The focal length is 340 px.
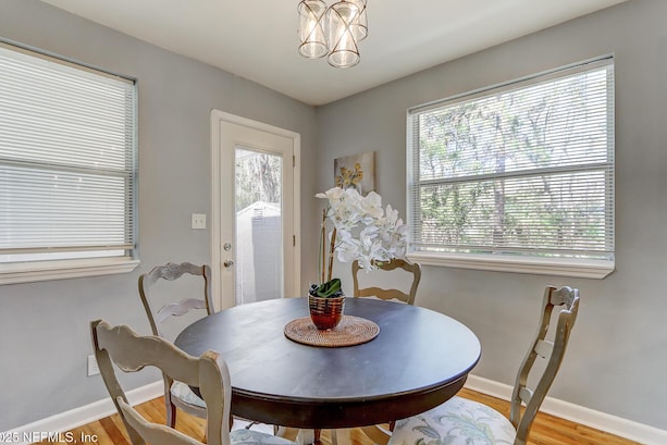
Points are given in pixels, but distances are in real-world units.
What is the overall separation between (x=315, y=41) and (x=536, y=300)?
2033 millimetres

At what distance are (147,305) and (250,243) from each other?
1424 millimetres

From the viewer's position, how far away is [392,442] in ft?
3.98

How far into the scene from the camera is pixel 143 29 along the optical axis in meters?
2.17

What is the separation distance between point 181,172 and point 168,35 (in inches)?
35.5

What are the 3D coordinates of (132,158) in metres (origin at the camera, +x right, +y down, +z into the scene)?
(-1.36, -0.43, 2.27)

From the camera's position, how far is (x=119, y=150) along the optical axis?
87.7 inches

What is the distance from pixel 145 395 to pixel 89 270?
934 millimetres

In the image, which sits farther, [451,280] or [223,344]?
[451,280]

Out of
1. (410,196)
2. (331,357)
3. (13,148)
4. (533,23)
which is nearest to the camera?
(331,357)

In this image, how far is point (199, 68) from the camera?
259cm

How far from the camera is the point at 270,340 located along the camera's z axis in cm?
122

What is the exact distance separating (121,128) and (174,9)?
2.72 feet

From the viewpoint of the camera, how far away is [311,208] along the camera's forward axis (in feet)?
11.5

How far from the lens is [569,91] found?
7.08 ft

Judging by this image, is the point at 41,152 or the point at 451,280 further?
the point at 451,280

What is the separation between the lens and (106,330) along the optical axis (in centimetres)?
77

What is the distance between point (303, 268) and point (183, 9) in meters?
2.30

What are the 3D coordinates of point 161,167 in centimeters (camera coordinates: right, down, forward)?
(-121, -39, 237)

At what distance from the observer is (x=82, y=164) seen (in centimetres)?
206

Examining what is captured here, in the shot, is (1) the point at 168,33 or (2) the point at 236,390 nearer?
(2) the point at 236,390

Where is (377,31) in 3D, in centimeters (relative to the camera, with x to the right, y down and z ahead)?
(28, -123, 221)

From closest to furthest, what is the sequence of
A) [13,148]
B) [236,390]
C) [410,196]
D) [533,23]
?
[236,390], [13,148], [533,23], [410,196]
